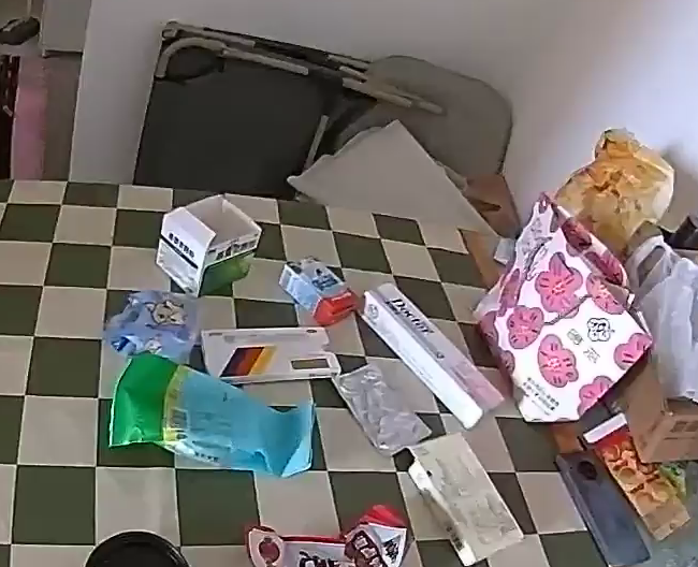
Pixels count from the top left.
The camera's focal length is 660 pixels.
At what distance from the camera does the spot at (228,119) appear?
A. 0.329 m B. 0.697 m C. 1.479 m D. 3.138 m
C

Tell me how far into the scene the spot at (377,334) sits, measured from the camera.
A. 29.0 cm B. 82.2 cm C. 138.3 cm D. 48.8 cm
B

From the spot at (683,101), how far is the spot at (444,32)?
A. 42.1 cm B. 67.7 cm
B

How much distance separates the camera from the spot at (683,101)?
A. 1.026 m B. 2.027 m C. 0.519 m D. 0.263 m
A

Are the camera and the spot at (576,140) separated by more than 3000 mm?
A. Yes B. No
B

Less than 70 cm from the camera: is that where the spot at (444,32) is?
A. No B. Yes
A

